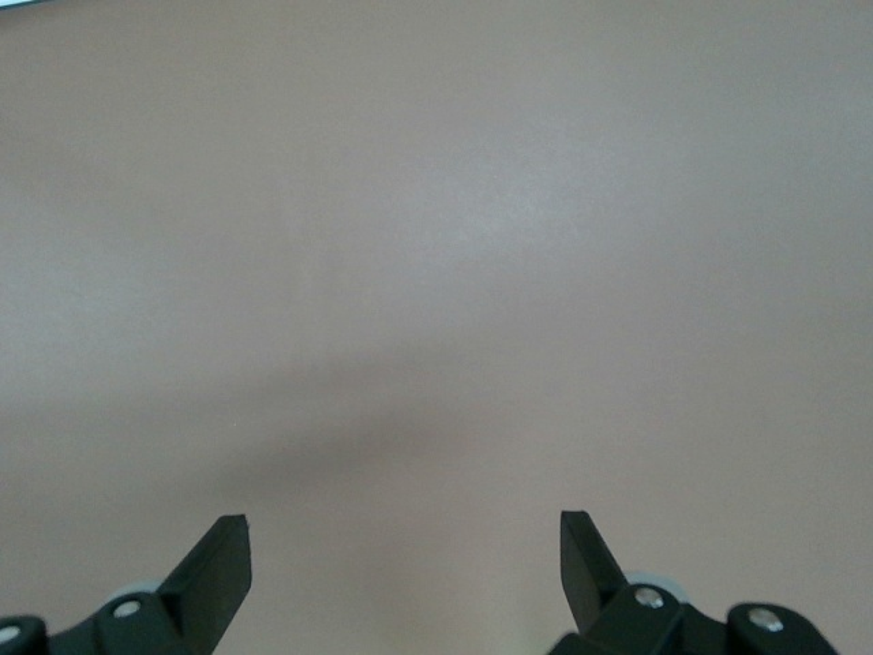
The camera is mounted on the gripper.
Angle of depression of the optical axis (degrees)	83
